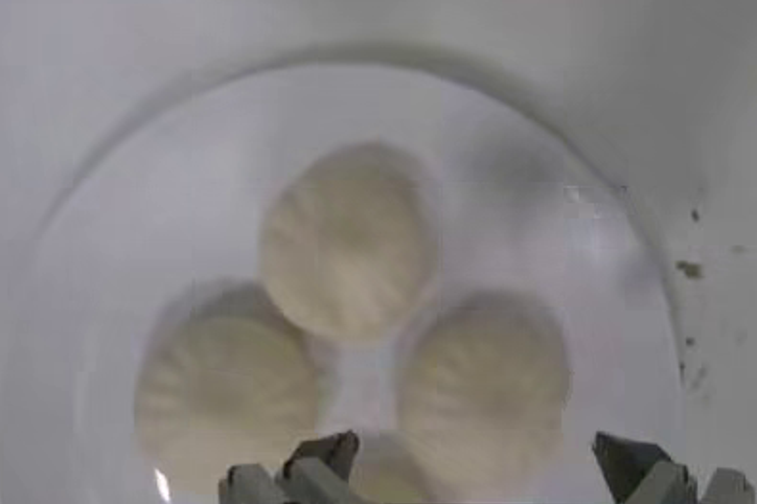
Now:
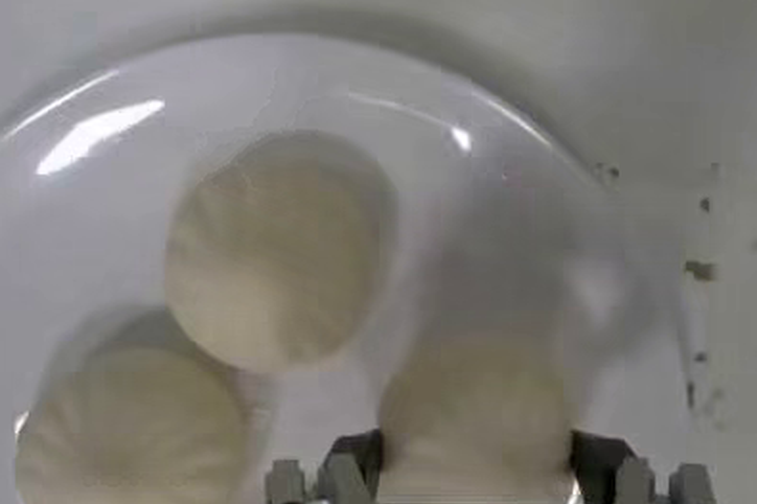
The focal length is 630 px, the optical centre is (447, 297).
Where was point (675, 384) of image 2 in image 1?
[670, 362]
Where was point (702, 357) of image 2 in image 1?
[691, 341]
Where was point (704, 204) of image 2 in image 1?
[694, 214]
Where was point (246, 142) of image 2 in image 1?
[325, 149]
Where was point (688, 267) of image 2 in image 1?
[680, 265]
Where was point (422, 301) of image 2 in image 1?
[462, 285]
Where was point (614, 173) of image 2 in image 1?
[621, 185]
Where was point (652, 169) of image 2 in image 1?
[653, 183]
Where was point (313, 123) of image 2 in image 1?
[380, 135]
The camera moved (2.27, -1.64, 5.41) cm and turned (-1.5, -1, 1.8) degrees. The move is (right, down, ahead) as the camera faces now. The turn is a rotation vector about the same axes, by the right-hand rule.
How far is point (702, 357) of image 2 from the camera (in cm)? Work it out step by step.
In image 1: (691, 341)
Lens distortion: small
Corrected for the turn = (691, 341) rotated by (1.5, 1, -1.8) degrees = (704, 317)
Shift in y = 317 - 357 = -40 px
Pixels from centre = 317 - 297 = 20 px
Depth = (focal length * move down - pixels from centre * move ahead) / shift = (630 * (-1.64) - 20 * 5.41) / (-40) = (-1033.2 - 108.2) / (-40) = -1141.4 / (-40) = 28.5 cm
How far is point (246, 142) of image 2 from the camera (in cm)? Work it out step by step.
In image 1: (325, 149)
Lens distortion: small
Corrected for the turn = (325, 149) rotated by (1.5, 1, -1.8) degrees = (331, 136)
Shift in x = 331 - 246 = 85 px
Pixels from centre = 331 - 447 = -116 px
Depth = (focal length * move right - pixels from centre * move ahead) / shift = (630 * 2.27 - (-116) * 5.41) / 85 = (1430.1 - (-627.56)) / 85 = 2057.66 / 85 = 24.2 cm
